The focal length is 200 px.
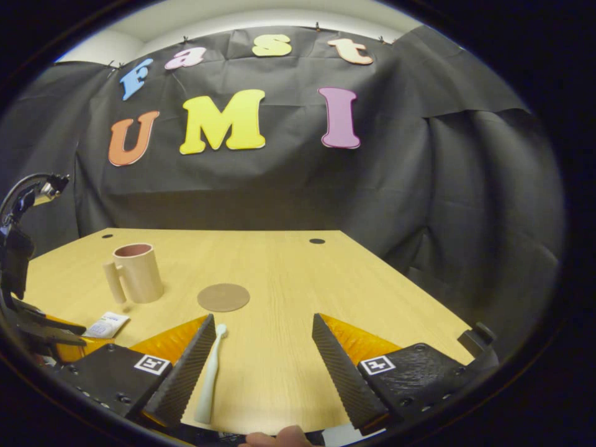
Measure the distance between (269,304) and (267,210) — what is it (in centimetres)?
48.5

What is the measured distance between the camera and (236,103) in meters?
0.629

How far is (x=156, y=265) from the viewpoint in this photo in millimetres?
260

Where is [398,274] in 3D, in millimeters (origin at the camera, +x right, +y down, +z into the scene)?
(231, 125, 396)

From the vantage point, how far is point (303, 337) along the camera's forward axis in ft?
0.718

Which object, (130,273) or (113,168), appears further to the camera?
(113,168)

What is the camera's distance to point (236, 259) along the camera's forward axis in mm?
465

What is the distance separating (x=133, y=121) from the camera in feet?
1.953

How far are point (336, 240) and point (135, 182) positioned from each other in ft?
2.867

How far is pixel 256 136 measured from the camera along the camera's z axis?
0.655 meters

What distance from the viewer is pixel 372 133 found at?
66.8 cm

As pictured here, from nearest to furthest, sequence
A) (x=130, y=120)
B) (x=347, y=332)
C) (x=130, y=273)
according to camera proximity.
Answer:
1. (x=347, y=332)
2. (x=130, y=273)
3. (x=130, y=120)

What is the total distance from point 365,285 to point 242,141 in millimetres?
655

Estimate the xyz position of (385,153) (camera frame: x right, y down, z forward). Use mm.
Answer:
(354, -309, 687)

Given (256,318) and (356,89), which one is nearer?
(256,318)

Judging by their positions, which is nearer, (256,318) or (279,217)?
(256,318)

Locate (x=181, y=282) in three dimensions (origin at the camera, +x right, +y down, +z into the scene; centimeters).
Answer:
(-22.2, 13.2, 32.2)

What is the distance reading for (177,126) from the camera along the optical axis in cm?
62.7

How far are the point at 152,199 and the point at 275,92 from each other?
723mm

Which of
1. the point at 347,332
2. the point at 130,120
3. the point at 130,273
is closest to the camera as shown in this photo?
the point at 347,332

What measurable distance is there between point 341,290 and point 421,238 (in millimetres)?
616

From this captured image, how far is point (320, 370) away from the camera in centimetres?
16.0

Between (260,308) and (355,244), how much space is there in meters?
0.414
